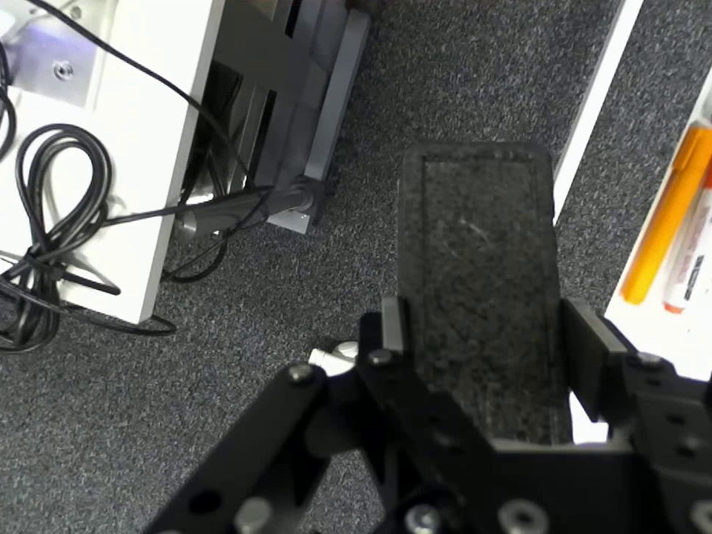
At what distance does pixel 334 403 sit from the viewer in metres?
0.118

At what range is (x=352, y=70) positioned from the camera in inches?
41.72

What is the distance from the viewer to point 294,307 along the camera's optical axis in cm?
125.9

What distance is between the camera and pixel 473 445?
8.7 centimetres

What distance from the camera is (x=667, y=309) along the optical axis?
375 millimetres

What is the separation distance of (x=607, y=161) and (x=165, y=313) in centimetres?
111.7

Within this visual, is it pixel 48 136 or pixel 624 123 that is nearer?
pixel 48 136

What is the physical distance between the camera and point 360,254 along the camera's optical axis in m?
1.210

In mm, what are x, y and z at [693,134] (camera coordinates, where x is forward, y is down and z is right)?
(350, -94, 240)

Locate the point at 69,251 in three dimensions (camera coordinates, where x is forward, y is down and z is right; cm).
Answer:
(44.2, -1.3, -24.2)

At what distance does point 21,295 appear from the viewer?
0.449 meters

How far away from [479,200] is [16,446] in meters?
1.703

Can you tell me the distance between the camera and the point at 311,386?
11.5cm

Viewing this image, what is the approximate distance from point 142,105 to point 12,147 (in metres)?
0.124

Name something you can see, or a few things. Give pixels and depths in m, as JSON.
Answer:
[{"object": "eraser", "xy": [483, 274], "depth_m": 0.160}, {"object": "carpet", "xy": [137, 401], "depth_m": 1.375}]

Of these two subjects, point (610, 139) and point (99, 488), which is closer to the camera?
point (610, 139)

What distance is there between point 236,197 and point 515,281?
557 mm

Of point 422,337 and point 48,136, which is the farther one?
point 48,136
